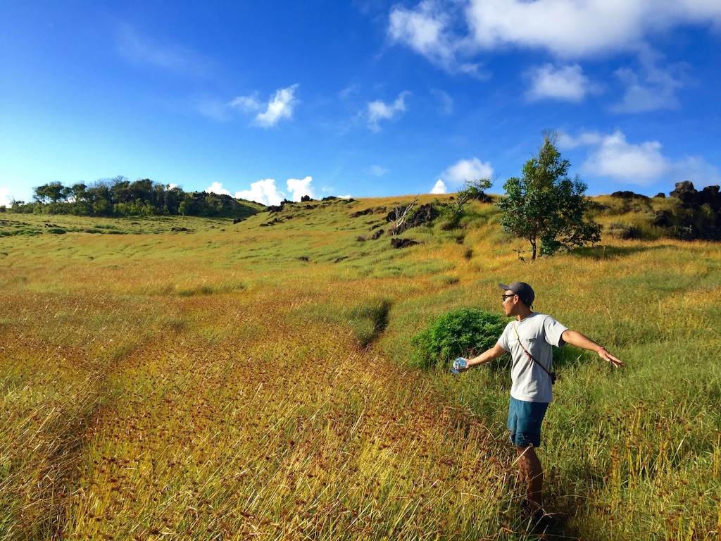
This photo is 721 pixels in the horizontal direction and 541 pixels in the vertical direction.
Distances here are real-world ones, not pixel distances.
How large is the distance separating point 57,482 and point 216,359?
3.35m

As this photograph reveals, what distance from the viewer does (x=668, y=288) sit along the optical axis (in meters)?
11.9

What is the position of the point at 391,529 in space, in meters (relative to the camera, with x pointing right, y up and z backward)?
(0.24, -2.05, -3.10)

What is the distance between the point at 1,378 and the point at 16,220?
8399 centimetres

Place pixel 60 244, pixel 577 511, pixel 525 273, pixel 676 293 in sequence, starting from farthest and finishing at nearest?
pixel 60 244, pixel 525 273, pixel 676 293, pixel 577 511

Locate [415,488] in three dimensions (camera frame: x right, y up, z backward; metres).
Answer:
(0.47, -1.86, -3.34)

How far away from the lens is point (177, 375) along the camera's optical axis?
6188 millimetres

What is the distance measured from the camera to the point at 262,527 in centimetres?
282

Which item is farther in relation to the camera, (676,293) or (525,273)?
(525,273)

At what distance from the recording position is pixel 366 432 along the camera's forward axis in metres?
4.38

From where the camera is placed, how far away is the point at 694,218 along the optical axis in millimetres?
31969

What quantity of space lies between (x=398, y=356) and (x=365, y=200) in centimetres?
6880

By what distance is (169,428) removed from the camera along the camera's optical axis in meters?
4.41

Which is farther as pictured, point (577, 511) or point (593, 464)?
point (593, 464)

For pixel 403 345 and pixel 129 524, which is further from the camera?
pixel 403 345

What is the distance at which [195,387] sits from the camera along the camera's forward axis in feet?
18.7

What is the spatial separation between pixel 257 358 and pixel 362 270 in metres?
16.4

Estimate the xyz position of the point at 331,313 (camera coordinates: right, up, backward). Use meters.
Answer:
(-0.92, -1.37, -12.40)

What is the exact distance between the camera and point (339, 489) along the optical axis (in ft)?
11.4

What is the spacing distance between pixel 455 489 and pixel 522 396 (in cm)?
113

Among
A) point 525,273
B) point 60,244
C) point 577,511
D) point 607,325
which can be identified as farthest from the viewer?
point 60,244

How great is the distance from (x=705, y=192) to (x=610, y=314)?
36.2 metres

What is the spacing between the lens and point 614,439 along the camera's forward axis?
15.6 feet
